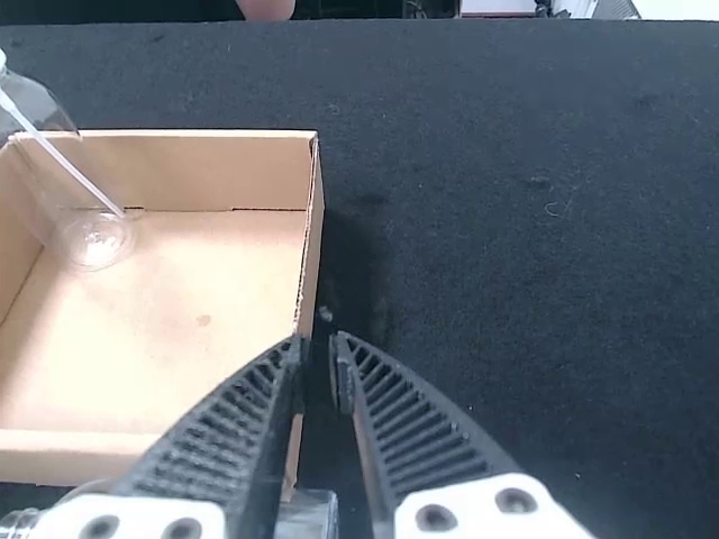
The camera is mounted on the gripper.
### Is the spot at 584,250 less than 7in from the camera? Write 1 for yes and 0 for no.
0

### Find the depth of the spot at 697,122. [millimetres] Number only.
280

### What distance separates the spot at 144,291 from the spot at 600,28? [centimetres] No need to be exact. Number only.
32

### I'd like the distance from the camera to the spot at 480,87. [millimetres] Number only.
308

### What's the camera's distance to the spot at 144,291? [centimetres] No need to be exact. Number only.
23

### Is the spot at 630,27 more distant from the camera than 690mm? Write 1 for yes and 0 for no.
0

